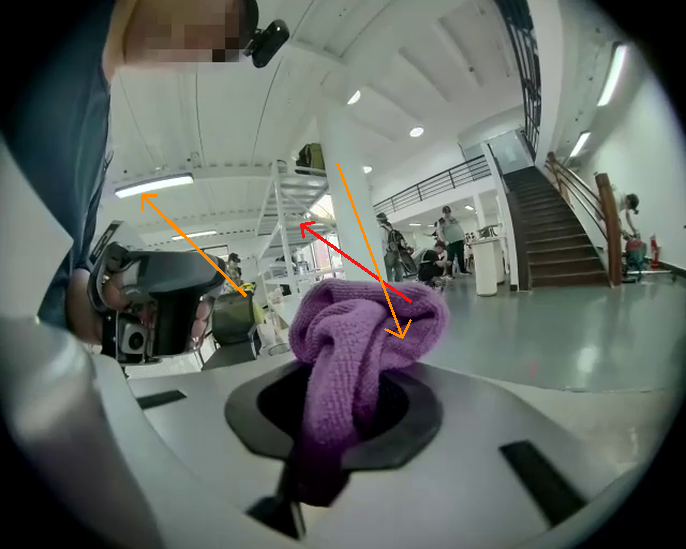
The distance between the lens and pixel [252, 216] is 3.79 meters.
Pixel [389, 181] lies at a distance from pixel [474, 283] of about 6.32 meters.
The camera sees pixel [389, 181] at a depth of 6.93 meters.
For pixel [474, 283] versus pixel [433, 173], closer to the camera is pixel [474, 283].
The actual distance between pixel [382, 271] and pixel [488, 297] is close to 1.70 meters.
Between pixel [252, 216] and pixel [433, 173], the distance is 6.56 meters.
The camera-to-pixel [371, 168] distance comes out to 6.57 meters.
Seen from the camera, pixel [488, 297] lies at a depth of 1.68 meters.
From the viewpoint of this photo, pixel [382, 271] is 1.22 meters away.
